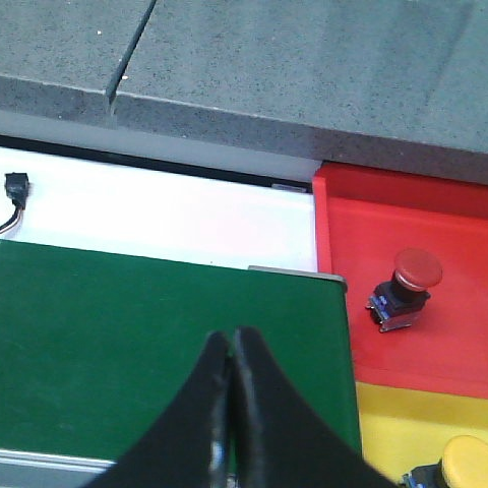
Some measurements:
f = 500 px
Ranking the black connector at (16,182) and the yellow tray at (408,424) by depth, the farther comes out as the black connector.
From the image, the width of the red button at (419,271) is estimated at 3.6 cm.
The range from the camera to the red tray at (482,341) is 45.0 cm.
